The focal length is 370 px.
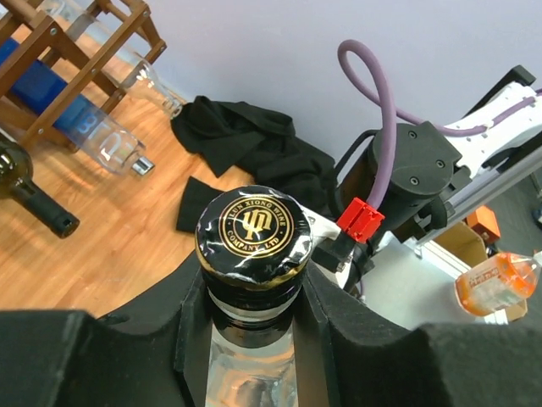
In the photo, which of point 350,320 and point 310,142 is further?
point 310,142

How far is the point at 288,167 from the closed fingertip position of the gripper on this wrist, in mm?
607

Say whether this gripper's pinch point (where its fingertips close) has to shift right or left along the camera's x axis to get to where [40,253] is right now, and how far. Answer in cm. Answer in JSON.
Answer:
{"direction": "left", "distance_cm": 28.9}

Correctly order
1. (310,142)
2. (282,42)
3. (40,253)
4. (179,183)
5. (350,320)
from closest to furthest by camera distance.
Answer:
(350,320), (40,253), (179,183), (282,42), (310,142)

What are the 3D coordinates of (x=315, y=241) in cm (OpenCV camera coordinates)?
(2.2, 1.9, 18.7)

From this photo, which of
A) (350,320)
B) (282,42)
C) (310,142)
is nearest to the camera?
(350,320)

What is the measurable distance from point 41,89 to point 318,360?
582 mm

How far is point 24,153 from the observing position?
1.350 ft

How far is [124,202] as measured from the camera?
566mm

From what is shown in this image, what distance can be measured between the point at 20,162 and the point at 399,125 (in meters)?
0.404

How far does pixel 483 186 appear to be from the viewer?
77.5cm

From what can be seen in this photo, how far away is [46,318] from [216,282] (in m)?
0.061

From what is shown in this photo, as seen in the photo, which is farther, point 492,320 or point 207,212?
point 492,320

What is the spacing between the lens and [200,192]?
646mm

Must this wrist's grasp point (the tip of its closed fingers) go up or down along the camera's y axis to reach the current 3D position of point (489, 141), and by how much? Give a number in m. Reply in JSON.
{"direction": "up", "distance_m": 0.082}

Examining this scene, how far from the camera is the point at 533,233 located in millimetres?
3904

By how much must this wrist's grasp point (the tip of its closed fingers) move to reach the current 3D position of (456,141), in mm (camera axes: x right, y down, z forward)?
(188, -81, 214)

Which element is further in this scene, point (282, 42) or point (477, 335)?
point (282, 42)

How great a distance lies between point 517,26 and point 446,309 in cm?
57.8

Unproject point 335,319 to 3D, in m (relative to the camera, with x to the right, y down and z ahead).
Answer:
(0.014, 0.024, 0.078)

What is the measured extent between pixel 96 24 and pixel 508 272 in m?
0.920

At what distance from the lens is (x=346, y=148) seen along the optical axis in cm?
85.2

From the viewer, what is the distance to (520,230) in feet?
12.400

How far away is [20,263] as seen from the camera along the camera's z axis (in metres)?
0.434

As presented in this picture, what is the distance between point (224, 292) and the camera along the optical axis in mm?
95

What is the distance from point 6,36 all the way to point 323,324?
0.583 m

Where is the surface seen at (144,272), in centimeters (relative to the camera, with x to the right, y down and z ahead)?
(-18.1, 9.8, 51.2)
